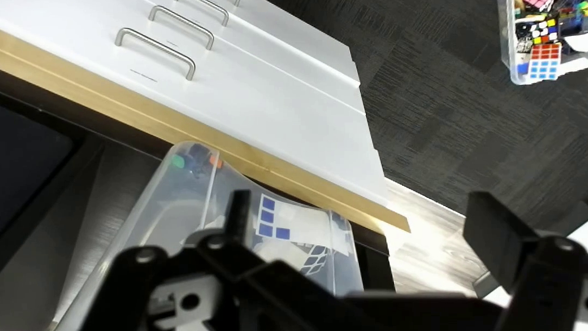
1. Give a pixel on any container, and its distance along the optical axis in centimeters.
(169, 208), 35 centimeters
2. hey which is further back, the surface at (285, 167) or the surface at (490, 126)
surface at (490, 126)
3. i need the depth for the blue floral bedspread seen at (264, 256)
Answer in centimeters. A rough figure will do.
No blue floral bedspread in view
